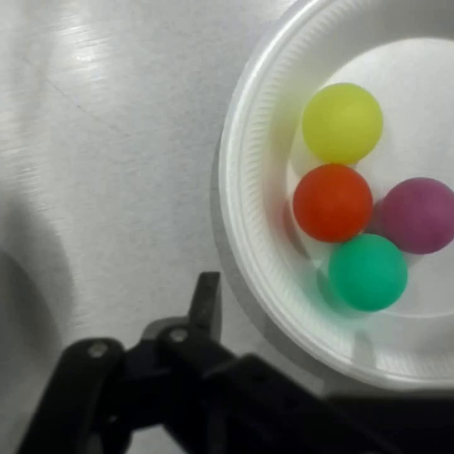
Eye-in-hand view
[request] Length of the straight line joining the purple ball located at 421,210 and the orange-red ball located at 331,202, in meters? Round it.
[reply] 0.04 meters
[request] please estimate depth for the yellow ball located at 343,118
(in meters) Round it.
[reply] 0.22 meters
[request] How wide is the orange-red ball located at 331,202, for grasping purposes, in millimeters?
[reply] 38 millimeters
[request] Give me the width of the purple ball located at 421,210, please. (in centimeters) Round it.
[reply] 4 centimeters
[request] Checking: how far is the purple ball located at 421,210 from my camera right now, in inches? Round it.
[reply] 9 inches
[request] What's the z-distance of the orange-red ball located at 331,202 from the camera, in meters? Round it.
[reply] 0.21 meters
